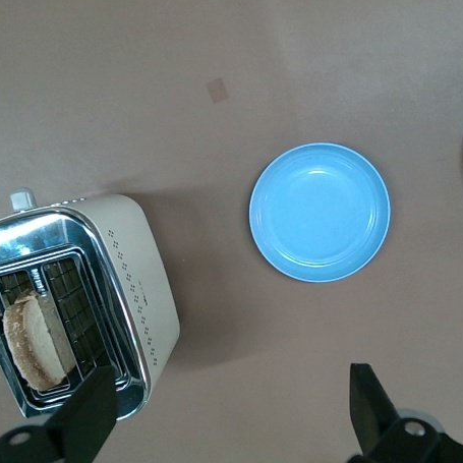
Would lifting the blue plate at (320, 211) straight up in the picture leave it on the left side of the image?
no
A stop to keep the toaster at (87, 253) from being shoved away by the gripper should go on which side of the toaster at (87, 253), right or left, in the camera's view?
left
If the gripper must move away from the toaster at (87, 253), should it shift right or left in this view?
right
